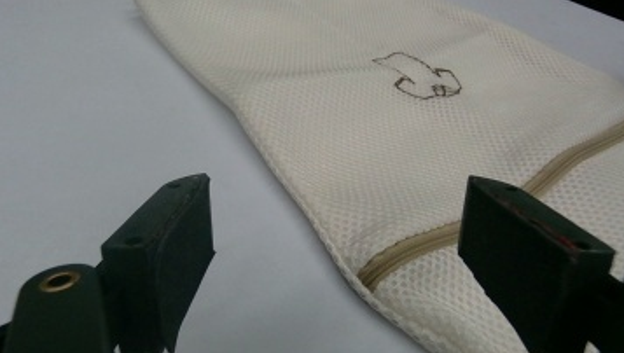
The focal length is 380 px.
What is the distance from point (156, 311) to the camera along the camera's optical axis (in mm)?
67

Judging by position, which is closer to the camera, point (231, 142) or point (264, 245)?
point (264, 245)

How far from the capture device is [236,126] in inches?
8.87

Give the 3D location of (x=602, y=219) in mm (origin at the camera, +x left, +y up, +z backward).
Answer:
(-154, -23, -204)

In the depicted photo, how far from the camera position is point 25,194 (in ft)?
0.55

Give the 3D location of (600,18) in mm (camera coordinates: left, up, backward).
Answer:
(-355, 195, -477)

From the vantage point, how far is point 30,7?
29.1 cm

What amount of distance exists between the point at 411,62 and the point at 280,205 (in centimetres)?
18.4

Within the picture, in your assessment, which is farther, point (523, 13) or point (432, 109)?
point (523, 13)

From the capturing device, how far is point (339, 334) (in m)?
0.15

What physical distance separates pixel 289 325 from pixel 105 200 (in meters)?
0.10

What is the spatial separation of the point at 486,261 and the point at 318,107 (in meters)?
0.16

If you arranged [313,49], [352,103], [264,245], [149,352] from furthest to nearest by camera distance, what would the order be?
[313,49], [352,103], [264,245], [149,352]

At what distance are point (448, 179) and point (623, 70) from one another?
0.932ft

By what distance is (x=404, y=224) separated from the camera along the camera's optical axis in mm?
180

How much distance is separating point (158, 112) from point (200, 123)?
2.7 cm

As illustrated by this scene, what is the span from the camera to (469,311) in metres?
0.15

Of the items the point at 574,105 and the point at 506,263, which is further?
the point at 574,105

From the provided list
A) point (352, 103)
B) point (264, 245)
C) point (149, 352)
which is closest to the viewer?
point (149, 352)

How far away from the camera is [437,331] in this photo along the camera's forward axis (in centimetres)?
14.6

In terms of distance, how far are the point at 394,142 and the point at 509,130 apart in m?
0.09

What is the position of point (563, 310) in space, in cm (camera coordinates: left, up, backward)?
(-4.5, -2.4, -6.9)

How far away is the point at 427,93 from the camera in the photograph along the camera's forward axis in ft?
0.90
